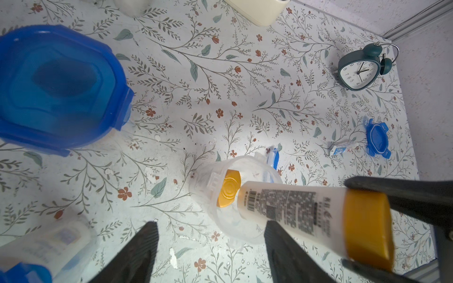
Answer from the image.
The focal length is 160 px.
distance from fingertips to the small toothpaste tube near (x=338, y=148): 40.9cm.
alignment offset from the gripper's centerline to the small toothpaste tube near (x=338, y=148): Right by 29.5cm, then down by 9.9cm.
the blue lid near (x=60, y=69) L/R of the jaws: Left.
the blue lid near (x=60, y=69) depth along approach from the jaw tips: 7.1cm.
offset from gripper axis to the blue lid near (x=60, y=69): Left by 12.1cm, then up by 7.9cm.
